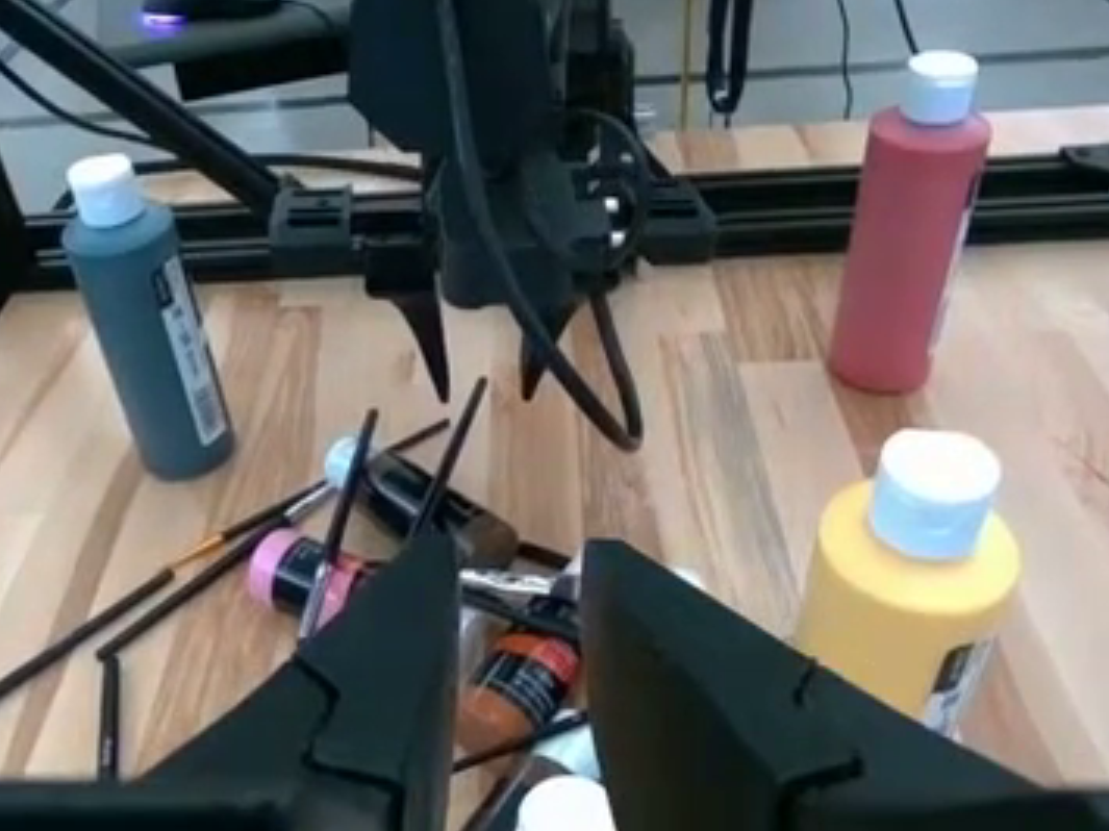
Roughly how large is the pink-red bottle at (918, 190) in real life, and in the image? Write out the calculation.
True size ≈ 16.5 cm
Endpoints: (882, 393), (944, 51)
Apparent size = √((944 − 882)² + (393 − 51)²) = 348 px
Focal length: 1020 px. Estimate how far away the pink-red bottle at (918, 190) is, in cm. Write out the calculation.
Depth = focal length × true size ÷ apparent size = 1020 × 16.5 ÷ 348 = 48.4 cm
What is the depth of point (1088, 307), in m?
0.552
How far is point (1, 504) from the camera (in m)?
0.514
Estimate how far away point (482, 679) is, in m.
0.370
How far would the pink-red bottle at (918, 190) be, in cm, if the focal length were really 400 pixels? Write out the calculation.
Depth = focal length × true size ÷ apparent size = 400 × 16.5 ÷ 348 = 19.0 cm
